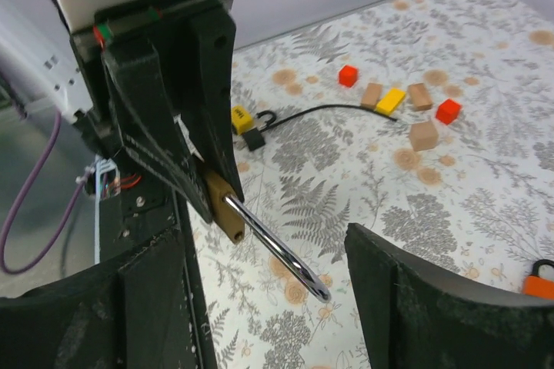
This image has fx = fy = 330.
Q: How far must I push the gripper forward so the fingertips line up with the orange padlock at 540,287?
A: Looking down the gripper's axis, the fingertips are behind the orange padlock at 540,287 by 6.4 centimetres.
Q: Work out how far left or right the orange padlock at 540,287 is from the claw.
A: In the left-right direction, the orange padlock at 540,287 is displaced from the claw by 29.8 centimetres to the right.
